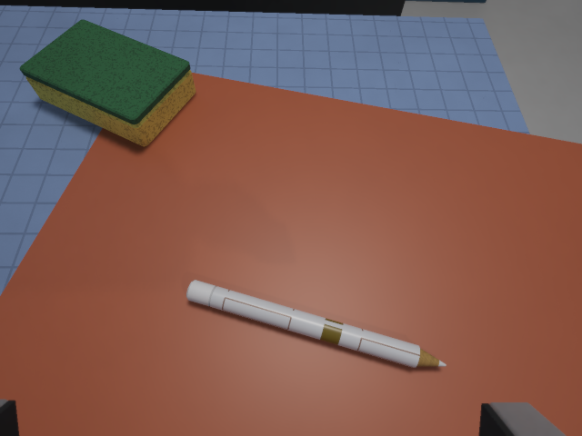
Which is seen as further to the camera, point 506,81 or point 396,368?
point 506,81

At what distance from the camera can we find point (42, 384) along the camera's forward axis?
0.595ft

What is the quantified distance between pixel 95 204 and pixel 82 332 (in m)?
0.075

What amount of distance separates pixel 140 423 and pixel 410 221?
17.6 cm

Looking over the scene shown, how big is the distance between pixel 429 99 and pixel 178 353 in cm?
23.8

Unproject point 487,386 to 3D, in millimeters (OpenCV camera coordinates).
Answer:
(95, 82, 188)

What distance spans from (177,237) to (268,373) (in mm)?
90

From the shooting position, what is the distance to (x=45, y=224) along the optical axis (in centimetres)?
22.2

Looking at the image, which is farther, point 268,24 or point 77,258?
point 268,24

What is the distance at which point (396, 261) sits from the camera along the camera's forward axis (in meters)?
0.219

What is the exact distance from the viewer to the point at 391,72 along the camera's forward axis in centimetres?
29.6

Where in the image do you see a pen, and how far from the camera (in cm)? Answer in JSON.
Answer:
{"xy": [311, 325], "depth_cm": 18.9}

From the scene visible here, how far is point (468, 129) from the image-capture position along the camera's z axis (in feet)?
0.884

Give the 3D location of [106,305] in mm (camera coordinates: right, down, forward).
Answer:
(-95, 45, 200)

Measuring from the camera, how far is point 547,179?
0.251 meters

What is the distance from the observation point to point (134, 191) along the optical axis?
0.235 m

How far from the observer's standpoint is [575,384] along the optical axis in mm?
190

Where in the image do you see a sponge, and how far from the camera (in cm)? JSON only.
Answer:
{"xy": [111, 81], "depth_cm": 24.2}

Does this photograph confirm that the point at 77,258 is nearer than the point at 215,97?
Yes
